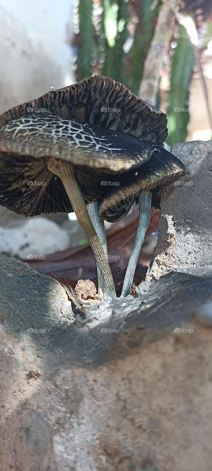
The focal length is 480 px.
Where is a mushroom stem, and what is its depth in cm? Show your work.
Location: (83, 218)
Opposite edges: (53, 157), (115, 296)
Size in the image = sqrt((115 - 53)^2 + (296 - 157)^2) = 152 px
Physical size: about 6.6 cm
Distance from the camera = focal length * physical size / size in the image = 480 * 6.6 / 152 = 20.8 cm
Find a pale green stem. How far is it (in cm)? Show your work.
Location: (137, 240)
Opposite edges: (125, 295), (148, 191)
Size in the image = sqrt((148 - 125)^2 + (295 - 191)^2) = 107 px
Physical size: about 5.1 cm
Distance from the camera = focal length * physical size / size in the image = 480 * 5.1 / 107 = 22.9 cm
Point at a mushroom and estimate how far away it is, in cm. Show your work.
Location: (145, 197)
Opposite edges: (121, 296), (159, 147)
Size in the image = sqrt((159 - 121)^2 + (296 - 147)^2) = 154 px
Physical size: about 6.8 cm
Distance from the camera = focal length * physical size / size in the image = 480 * 6.8 / 154 = 21.2 cm
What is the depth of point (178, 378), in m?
0.16
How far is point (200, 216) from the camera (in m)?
0.22
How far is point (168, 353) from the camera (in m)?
0.16
